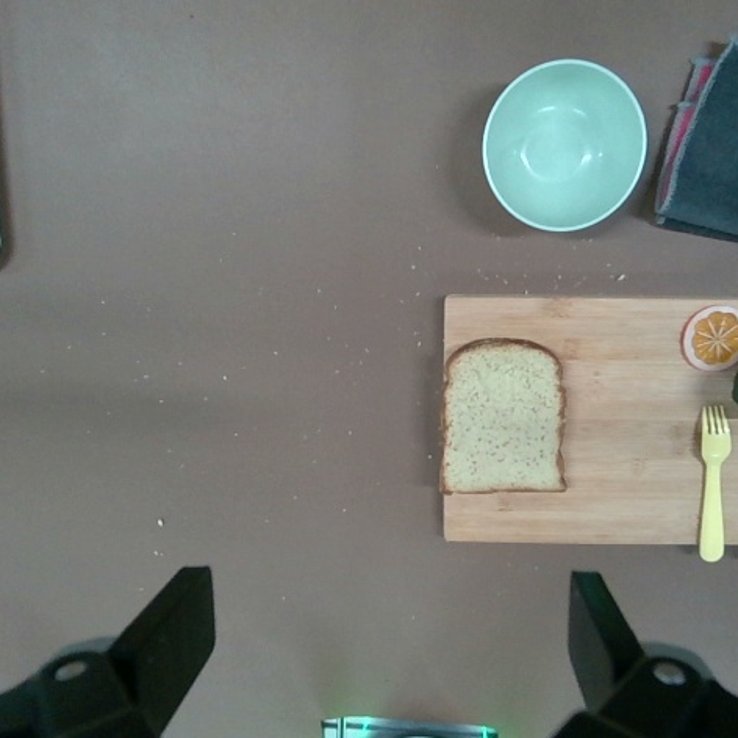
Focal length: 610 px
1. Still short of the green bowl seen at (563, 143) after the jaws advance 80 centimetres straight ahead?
Nope
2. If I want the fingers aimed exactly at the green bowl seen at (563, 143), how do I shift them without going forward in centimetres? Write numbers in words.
Right: eleven centimetres, up: twenty centimetres
